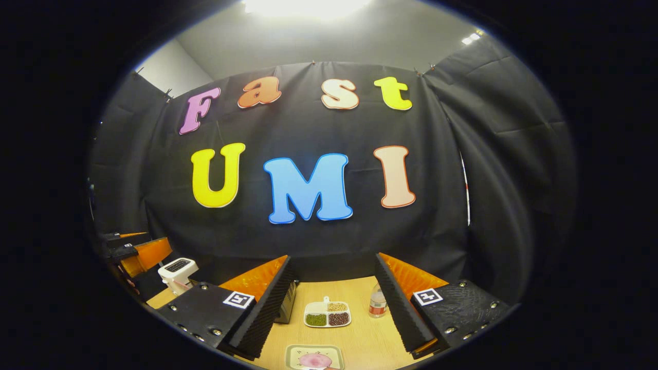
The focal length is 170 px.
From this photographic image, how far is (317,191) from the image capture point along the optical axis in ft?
1.995

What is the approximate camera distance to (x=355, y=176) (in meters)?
0.618

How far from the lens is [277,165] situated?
0.599 meters

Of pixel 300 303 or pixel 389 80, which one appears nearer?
pixel 300 303

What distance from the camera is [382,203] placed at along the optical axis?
0.621 m

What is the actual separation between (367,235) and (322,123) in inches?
21.35

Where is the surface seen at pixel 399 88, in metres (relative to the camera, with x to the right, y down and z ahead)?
(0.351, -0.576, 0.632)

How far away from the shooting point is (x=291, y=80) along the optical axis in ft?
1.991

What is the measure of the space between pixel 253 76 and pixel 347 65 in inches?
19.90

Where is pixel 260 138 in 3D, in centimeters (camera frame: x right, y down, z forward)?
(-28.2, -23.0, 59.4)

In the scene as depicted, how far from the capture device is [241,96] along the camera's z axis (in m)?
0.586

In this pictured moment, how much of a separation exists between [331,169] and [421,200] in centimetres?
41.2

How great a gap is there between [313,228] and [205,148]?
2.094ft

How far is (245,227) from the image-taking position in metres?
0.610

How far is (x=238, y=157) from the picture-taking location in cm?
59.0
